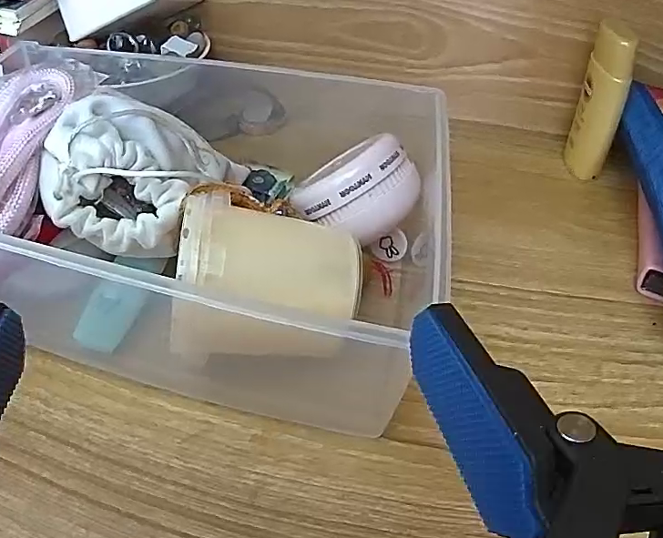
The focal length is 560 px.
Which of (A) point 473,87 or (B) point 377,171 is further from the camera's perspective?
(A) point 473,87

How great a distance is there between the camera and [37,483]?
0.187 metres

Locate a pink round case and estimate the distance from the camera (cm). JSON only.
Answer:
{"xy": [361, 189], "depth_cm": 24.5}

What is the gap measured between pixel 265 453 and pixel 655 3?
1.176 ft

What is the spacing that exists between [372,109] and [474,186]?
9.4 centimetres

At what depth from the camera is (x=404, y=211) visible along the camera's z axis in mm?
256

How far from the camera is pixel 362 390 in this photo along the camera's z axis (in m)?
0.193

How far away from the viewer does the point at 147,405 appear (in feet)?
0.725

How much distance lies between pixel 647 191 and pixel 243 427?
0.249m

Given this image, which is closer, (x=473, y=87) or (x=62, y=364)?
(x=62, y=364)

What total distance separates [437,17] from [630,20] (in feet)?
0.459

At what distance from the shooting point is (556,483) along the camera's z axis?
0.076 m

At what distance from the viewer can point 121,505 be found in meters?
0.188

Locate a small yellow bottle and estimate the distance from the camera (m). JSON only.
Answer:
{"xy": [597, 98], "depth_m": 0.313}

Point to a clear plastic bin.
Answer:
(433, 198)

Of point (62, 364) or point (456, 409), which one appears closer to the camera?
point (456, 409)

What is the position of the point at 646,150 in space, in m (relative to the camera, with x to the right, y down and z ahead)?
(0.190, -0.059, 0.293)

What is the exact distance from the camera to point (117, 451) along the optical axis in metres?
0.204

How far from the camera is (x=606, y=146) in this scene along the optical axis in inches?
12.94

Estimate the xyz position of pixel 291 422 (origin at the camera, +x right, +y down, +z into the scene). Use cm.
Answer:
(-1.4, 6.3, 22.3)

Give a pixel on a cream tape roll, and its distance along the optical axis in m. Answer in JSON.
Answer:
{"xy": [270, 280], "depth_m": 0.201}

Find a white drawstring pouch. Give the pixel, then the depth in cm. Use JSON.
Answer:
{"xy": [124, 162], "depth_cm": 21.8}
